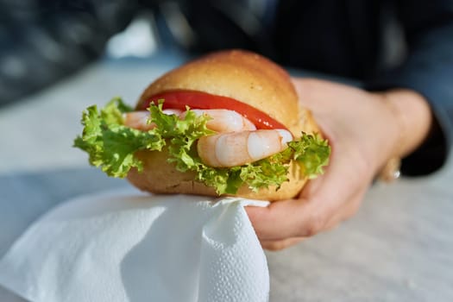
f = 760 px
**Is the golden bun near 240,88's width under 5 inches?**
Yep

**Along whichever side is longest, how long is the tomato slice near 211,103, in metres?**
I'd put the tomato slice near 211,103 at 0.077 metres.

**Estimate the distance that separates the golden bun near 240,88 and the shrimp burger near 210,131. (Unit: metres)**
Straight line: 0.038 metres.

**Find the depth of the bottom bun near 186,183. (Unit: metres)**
I'd estimate 0.402 metres.

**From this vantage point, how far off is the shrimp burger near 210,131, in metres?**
0.379 metres, roughly.

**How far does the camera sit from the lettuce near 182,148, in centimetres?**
It's 37.8 centimetres away.

